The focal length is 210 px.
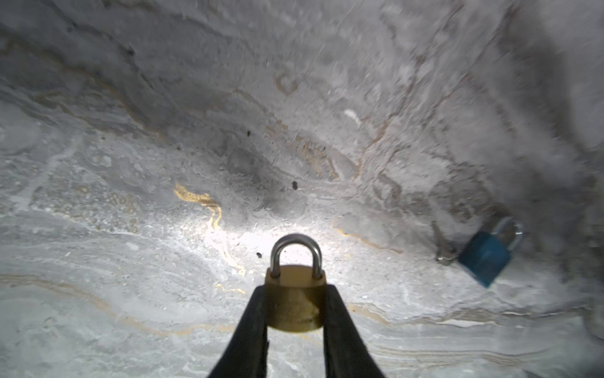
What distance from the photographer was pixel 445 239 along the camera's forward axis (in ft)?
0.605

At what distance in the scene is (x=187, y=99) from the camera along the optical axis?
0.421 feet

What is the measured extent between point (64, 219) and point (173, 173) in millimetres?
67

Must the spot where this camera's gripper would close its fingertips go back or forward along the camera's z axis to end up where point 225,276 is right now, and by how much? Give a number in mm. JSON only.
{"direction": "forward", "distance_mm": 58}

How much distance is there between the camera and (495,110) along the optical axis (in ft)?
0.565

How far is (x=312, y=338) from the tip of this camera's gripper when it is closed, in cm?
11.1

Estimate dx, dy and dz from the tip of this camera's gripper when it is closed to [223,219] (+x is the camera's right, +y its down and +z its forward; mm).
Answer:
(-49, -24, 51)

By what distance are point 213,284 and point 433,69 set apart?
0.715ft

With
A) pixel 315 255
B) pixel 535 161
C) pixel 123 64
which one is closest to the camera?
pixel 315 255

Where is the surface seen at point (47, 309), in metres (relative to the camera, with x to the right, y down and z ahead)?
(-0.157, 0.078, 0.133)

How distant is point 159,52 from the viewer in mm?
122

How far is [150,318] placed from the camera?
146 millimetres

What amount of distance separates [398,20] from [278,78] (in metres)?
0.092

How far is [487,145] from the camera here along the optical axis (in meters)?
0.176

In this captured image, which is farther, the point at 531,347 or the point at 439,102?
the point at 531,347

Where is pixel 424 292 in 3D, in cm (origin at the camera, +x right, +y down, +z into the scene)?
(11.5, 9.7, 19.0)

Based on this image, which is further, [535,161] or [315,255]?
[535,161]

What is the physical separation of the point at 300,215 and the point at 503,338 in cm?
25.8

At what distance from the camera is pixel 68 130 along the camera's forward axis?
0.392 ft

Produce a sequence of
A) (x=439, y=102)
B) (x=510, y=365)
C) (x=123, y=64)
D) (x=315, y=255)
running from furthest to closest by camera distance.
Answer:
(x=510, y=365) → (x=439, y=102) → (x=123, y=64) → (x=315, y=255)

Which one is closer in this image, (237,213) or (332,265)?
(237,213)

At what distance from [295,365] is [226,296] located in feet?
0.281

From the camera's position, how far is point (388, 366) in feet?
0.645

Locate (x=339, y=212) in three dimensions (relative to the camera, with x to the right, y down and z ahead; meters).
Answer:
(0.033, 0.025, 0.161)

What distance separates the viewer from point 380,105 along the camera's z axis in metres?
0.153

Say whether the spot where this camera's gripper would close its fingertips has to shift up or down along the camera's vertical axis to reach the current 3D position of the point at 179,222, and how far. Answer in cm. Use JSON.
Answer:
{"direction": "up", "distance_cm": 2.3}
